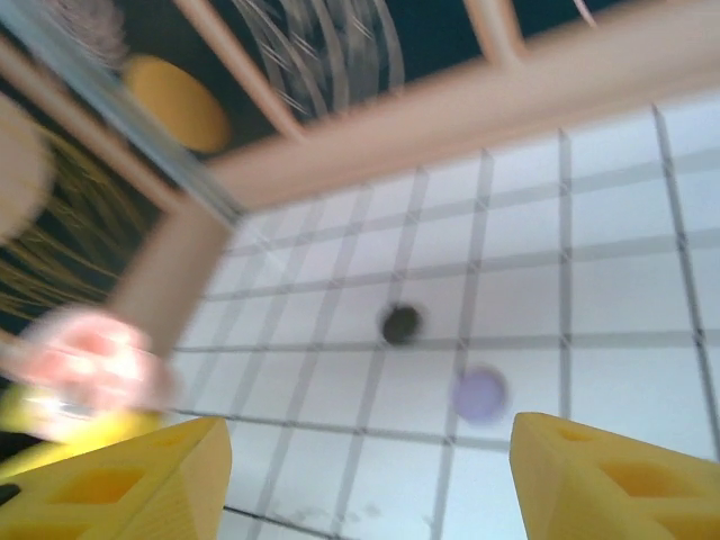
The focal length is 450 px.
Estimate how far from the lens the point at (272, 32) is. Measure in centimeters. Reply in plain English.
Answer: Estimated at 59.6 centimeters.
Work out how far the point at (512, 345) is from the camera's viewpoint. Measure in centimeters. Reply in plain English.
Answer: 43.4 centimeters.
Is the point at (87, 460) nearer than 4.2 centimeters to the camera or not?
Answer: no
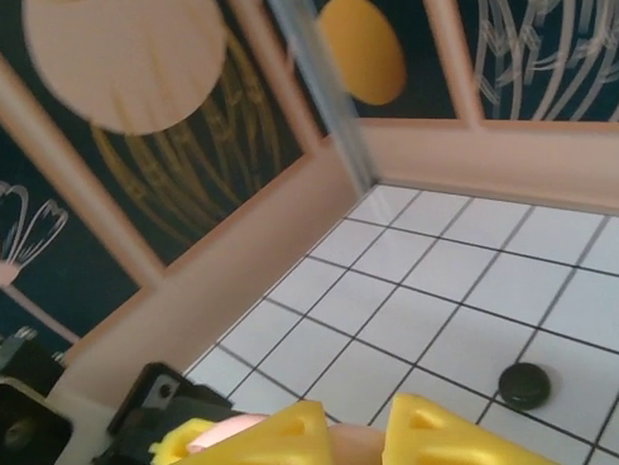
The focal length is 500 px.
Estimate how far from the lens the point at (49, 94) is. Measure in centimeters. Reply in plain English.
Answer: Estimated at 63.1 centimeters.
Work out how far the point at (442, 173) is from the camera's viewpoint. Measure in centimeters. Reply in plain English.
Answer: 82.7 centimeters.
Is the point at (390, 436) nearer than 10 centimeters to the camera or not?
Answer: yes
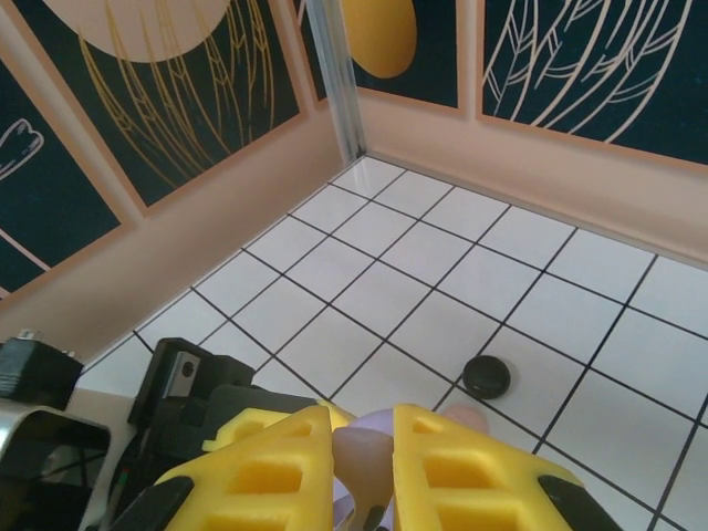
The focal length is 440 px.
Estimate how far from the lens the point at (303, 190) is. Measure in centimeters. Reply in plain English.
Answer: Estimated at 80.0 centimeters.
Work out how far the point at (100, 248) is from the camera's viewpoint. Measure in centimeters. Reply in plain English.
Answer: 61.0 centimeters.
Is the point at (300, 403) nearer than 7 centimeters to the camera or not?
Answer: no
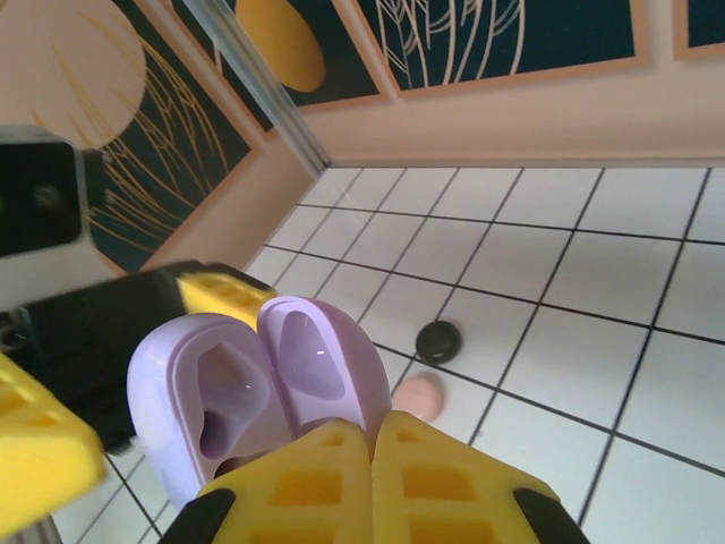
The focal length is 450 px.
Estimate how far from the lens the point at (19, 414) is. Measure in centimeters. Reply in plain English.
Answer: Estimated at 11.0 centimeters.
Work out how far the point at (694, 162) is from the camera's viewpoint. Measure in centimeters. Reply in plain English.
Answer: 46.2 centimeters.
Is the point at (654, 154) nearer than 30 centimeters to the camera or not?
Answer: no
